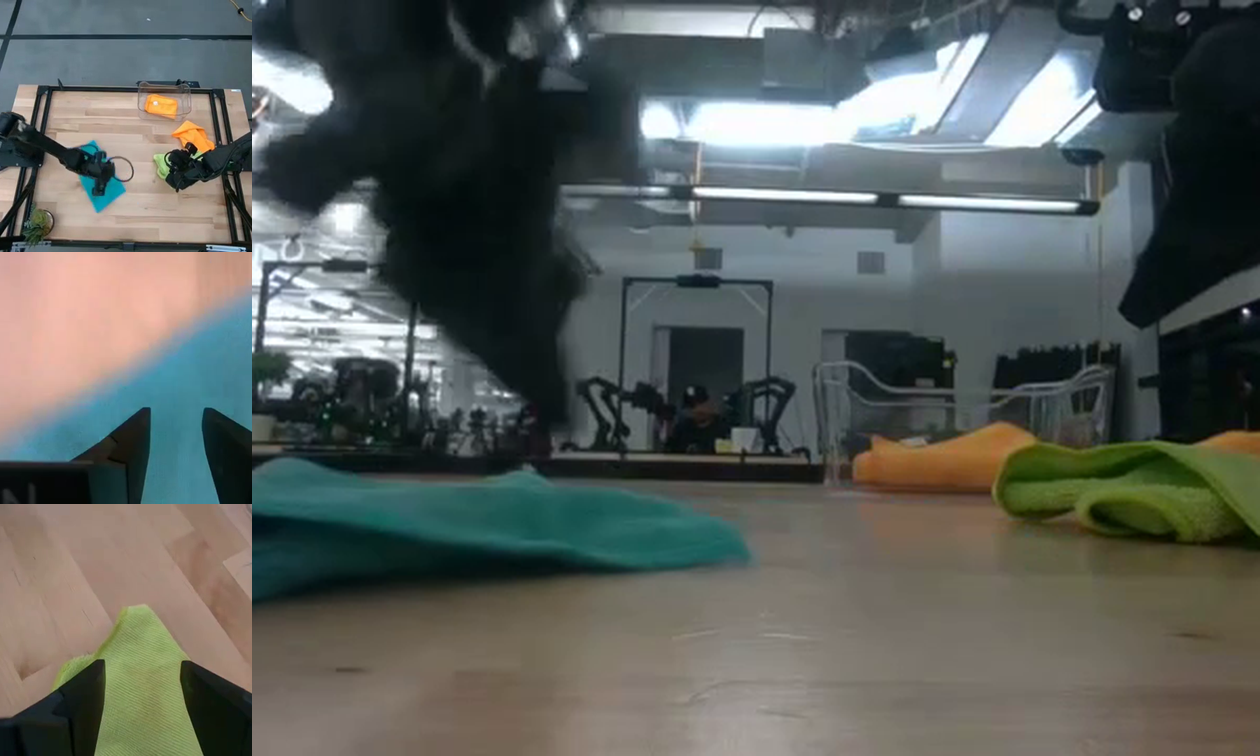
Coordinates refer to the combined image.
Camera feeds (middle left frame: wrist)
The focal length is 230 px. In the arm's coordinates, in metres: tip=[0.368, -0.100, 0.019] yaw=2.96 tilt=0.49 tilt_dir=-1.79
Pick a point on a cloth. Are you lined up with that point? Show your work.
Cloth: at (247, 372)
Where the gripper would land: (174, 418)
Gap right in the picture ≈ 0.044 m
Gap up in the picture ≈ 0.027 m
Picture right, in the arm's axes = (cos(yaw), sin(yaw)) = (cos(2.96), sin(2.96)) = (-0.984, 0.181)
Picture up, in the arm's axes = (-sin(yaw), cos(yaw)) = (-0.181, -0.984)
Move = gap right × picture right + gap up × picture up = 0.044 × (-0.984, 0.181) + 0.027 × (-0.181, -0.984) = (-0.048, -0.019) m
Goal = tip + move = (0.368, -0.100) + (-0.048, -0.019) = (0.320, -0.119) m
Length of the move = √((-0.048)² + (-0.019)²) = 0.052 m
Lined up (within 0.02 m)? 0.052 ≥ 0.02, so no
